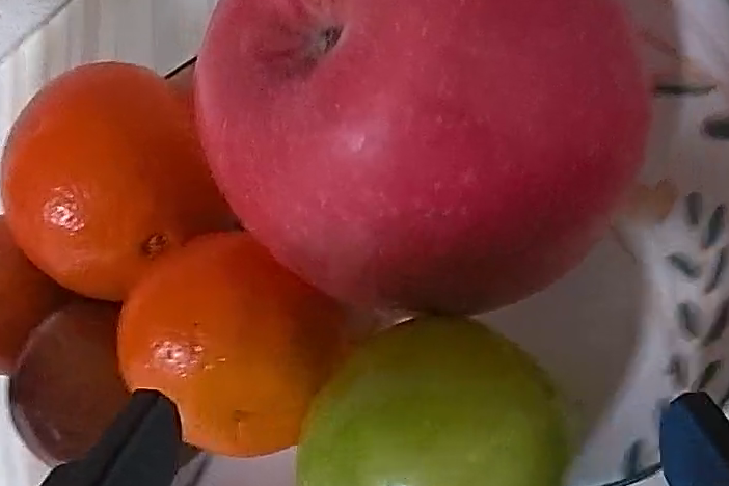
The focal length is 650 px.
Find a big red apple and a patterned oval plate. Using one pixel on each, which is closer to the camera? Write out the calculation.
Big red apple: at (425, 108), depth ≈ 10.1 cm
Patterned oval plate: at (673, 304), depth ≈ 14.5 cm
Depths: 10.1 < 14.5
Closer to the camera: big red apple
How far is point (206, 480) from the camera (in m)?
0.20
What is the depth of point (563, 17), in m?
0.10
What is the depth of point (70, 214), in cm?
16.1
